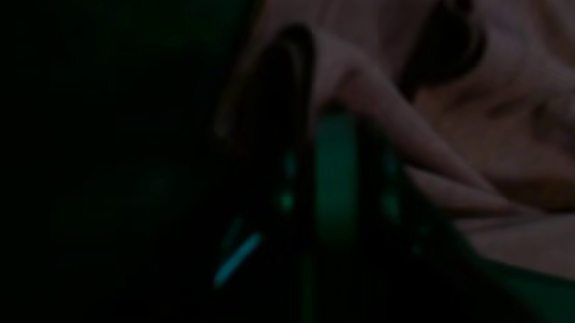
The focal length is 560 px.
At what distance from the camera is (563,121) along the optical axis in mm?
177

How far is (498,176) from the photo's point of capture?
0.174m

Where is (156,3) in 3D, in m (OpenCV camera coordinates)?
(-0.028, -0.034, 0.122)

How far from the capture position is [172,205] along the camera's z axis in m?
0.131

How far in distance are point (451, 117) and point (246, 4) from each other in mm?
68

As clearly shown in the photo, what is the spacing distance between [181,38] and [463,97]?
3.22 inches

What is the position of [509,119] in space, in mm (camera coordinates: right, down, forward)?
(69, -13, 168)

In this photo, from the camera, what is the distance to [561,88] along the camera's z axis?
6.75 inches

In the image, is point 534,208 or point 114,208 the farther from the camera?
point 534,208

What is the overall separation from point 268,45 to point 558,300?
14.8 centimetres

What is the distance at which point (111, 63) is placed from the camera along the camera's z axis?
0.120 metres

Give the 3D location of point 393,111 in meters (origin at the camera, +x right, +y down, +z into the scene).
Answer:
(0.028, -0.013, 0.147)

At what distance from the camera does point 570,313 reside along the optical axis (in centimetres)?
20.5

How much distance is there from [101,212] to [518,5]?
137mm

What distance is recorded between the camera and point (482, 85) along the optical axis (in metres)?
0.159

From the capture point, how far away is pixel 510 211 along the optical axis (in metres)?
0.178

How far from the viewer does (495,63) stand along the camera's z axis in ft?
0.521

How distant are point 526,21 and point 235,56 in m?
0.099
